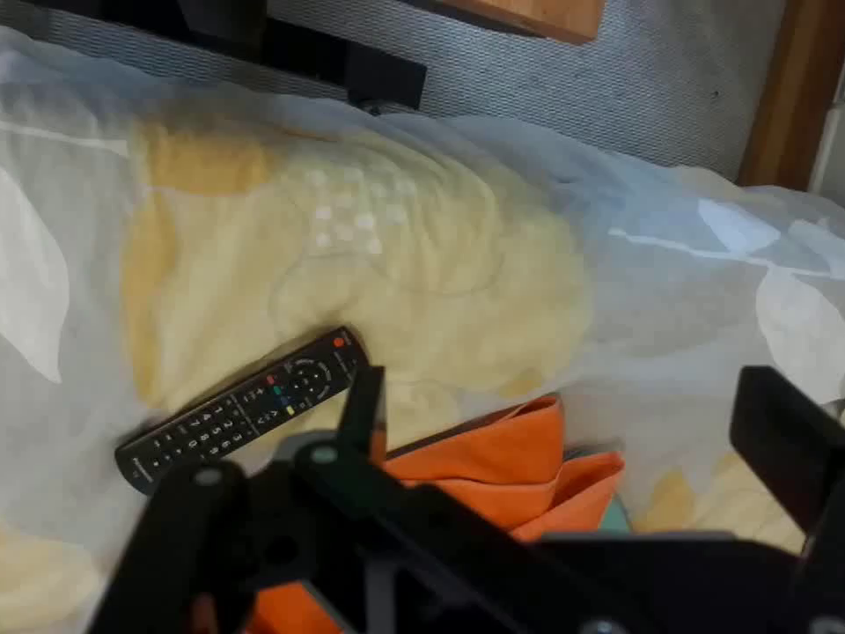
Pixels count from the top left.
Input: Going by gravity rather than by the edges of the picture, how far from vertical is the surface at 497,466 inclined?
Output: 82°
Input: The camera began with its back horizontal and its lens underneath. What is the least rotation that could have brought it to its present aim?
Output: 20°
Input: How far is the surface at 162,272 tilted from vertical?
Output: 90°
